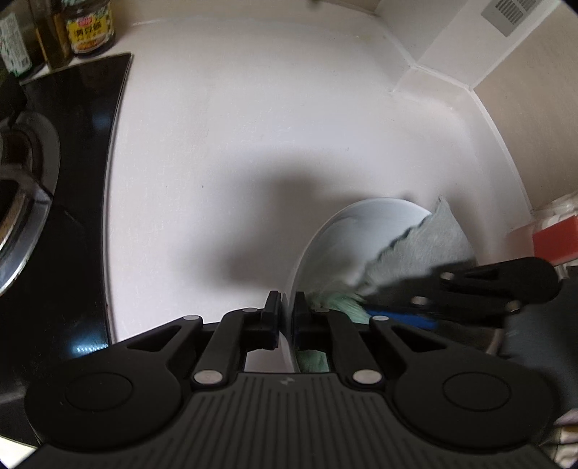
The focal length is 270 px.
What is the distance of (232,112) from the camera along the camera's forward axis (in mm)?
246

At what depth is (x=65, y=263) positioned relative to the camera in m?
0.156

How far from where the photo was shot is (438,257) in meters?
0.176

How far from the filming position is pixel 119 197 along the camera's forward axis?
7.45 inches

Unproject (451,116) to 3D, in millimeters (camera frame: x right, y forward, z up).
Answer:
(281, 374, 207)

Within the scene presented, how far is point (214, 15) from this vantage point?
11.32 inches

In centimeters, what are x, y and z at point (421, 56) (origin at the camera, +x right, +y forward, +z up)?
(18.5, 28.1, 25.0)

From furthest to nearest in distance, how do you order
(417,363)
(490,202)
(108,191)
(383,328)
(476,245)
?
(490,202), (476,245), (108,191), (383,328), (417,363)

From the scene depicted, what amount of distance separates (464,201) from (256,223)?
0.945ft

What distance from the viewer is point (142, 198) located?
0.642 feet

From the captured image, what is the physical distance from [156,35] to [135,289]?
32.6 centimetres

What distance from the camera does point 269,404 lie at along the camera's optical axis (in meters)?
0.051

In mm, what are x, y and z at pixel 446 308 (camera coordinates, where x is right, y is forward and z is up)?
(99, 145, -46)

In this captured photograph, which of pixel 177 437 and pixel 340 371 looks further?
pixel 340 371

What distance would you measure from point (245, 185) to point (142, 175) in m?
0.091

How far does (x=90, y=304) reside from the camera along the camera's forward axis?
155mm

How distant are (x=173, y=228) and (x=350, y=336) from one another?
0.542ft

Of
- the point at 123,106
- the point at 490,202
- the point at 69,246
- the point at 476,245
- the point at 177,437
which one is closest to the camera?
the point at 177,437

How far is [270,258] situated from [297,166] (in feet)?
0.305

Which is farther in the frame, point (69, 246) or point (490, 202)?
point (490, 202)

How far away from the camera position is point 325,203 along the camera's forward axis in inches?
9.65

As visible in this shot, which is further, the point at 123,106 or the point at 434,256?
the point at 123,106

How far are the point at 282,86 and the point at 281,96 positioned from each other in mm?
20
